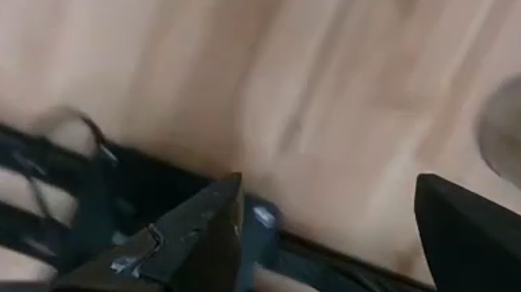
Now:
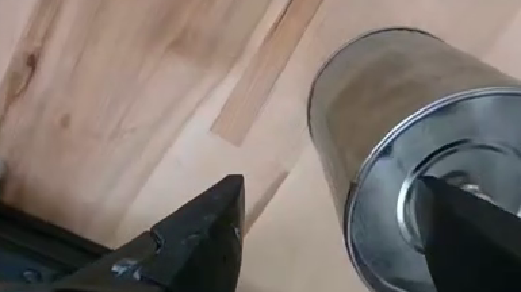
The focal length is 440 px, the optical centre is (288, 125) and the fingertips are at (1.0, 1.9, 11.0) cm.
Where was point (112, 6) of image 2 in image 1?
[350, 83]
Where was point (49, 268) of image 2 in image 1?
[319, 268]
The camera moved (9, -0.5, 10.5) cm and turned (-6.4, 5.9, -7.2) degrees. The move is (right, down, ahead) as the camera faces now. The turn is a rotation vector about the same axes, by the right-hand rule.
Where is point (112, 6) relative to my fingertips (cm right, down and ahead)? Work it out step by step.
Same point in image 1: (350, 83)
Lens distortion: small
With the camera's turn undone = (350, 83) rotated by (6.4, -5.9, 7.2) degrees = (313, 39)
Disparity in x = 313 − 112 = 201 px
Pixels from centre = 313 − 288 = 25 px
Depth = (focal length × move right − pixels from centre × move ahead) / disparity = (440 × 9 − 25 × 10.5) / 201 = (3960 − 262.5) / 201 = 3697.5 / 201 = 18.4 cm
Right of the camera = (x − centre x) × depth / focal length = (112 − 288) × 18.4 / 440 = -7.4 cm
Down from the camera = (y − centre y) × depth / focal length = (6 − 125) × 18.4 / 440 = -5.0 cm
From the fingertips = (right, down, depth) − fingertips = (-7.4, -5.0, 18.4) − (1.0, 1.9, 11.0) = (-8.4, -6.9, 7.4) cm
If I closed now, would that point be between the fingertips? no
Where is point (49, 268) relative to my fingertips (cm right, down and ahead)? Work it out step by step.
Same point in image 1: (319, 268)
Lens distortion: small
With the camera's turn undone = (319, 268) rotated by (6.4, -5.9, 7.2) degrees = (259, 215)
Disparity in x = 259 − 49 = 210 px
Pixels from centre = 259 − 288 = -29 px
Depth = (focal length × move right − pixels from centre × move ahead) / disparity = (440 × 9 − (-29) × 10.5) / 210 = (3960 − (-304.5)) / 210 = 4264.5 / 210 = 20.3 cm
Right of the camera ≈ -11.2 cm
Down from the camera ≈ 6.7 cm
From the fingertips = (right, down, depth) − fingertips = (-11.2, 6.7, 20.3) − (1.0, 1.9, 11.0) = (-12.2, 4.8, 9.3) cm
If I closed now, would that point be between the fingertips? no
